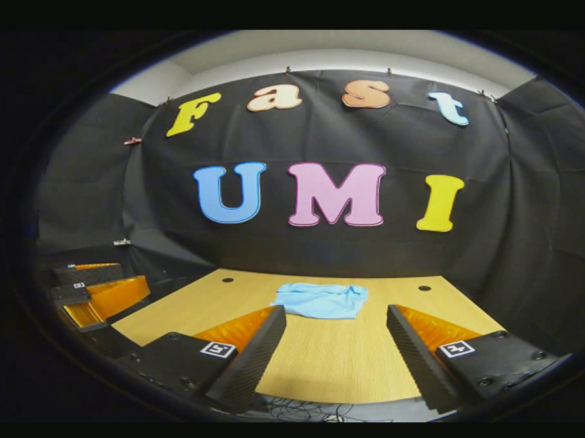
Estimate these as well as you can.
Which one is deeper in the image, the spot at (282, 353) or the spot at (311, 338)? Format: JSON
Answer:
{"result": "spot at (311, 338)"}
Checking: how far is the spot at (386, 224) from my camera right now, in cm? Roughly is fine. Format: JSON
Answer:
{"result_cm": 70}
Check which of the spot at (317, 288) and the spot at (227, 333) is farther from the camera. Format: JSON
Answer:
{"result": "spot at (317, 288)"}
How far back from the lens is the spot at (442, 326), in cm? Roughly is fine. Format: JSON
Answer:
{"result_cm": 7}
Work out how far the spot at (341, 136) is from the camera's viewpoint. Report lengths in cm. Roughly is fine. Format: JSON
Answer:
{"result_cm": 64}
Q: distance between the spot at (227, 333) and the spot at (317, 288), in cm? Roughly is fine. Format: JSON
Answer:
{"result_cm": 68}
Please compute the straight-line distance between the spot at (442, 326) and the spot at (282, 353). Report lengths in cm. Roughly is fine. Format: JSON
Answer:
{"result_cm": 44}
